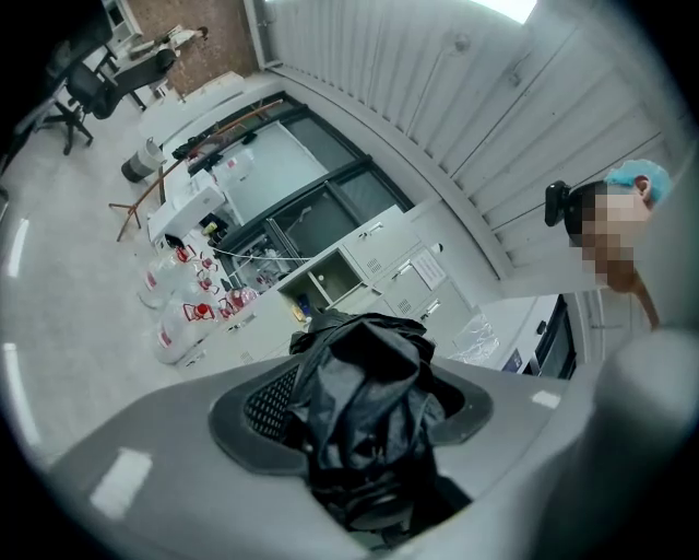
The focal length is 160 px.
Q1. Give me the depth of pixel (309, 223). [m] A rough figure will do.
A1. Somewhere near 1.84 m.

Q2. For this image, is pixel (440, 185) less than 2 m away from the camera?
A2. Yes

